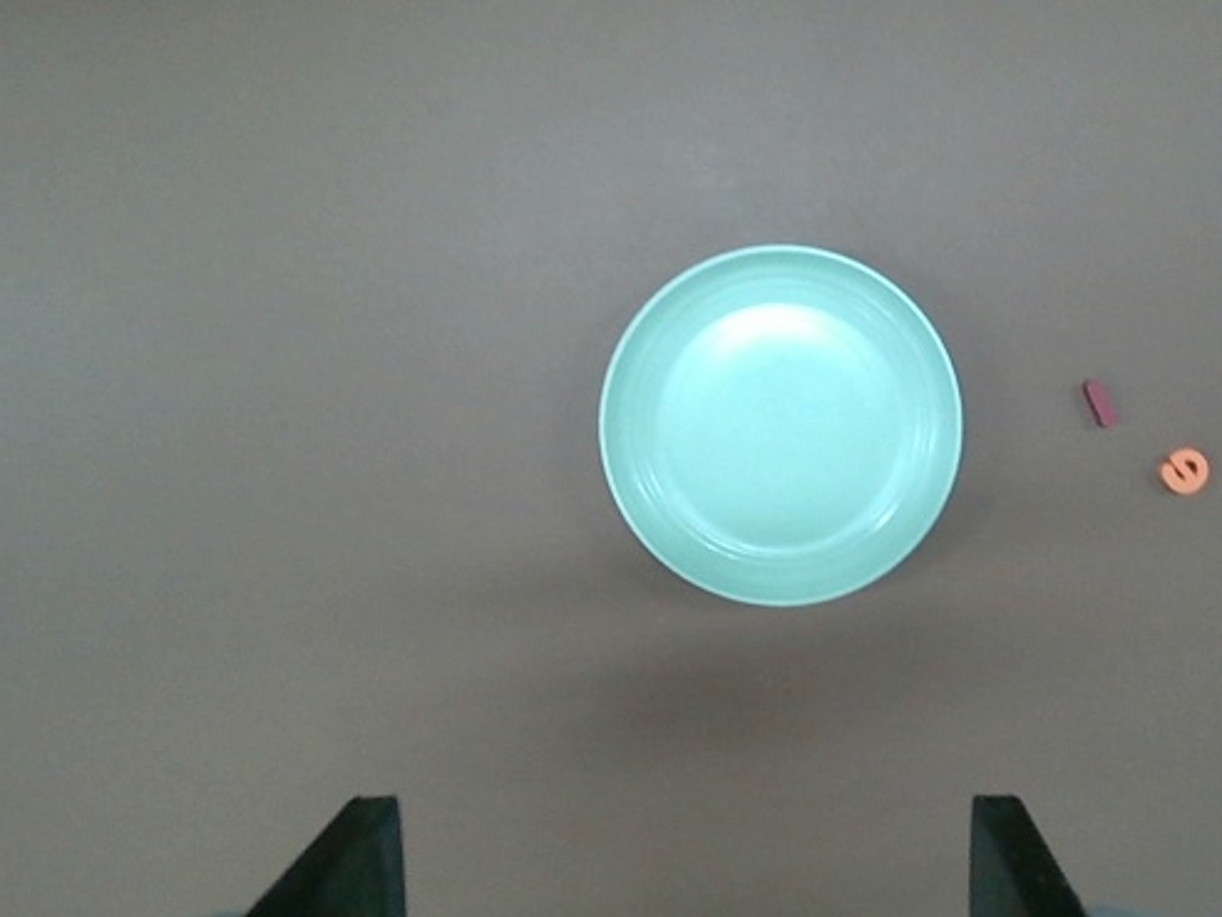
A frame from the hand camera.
In reality, the pale mint-green plate near (778, 406) is eight inches wide.
